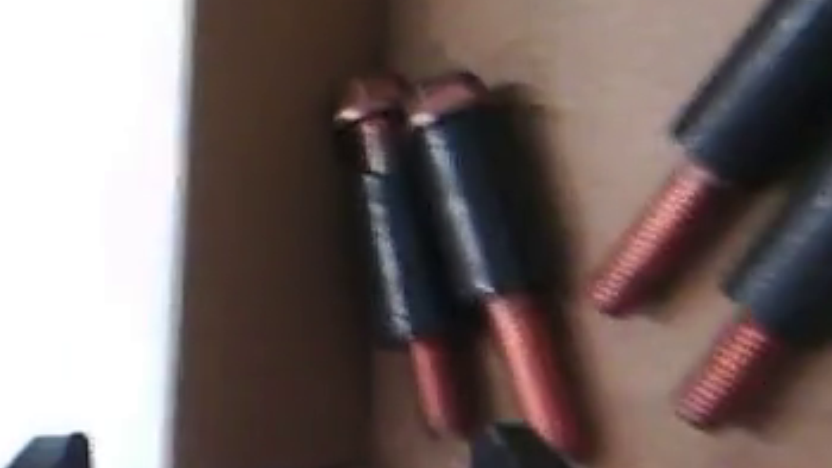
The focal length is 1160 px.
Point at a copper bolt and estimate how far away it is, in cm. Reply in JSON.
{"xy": [692, 205], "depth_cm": 19.1}
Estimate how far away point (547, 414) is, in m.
0.209
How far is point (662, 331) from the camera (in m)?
0.199
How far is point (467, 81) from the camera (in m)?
0.227
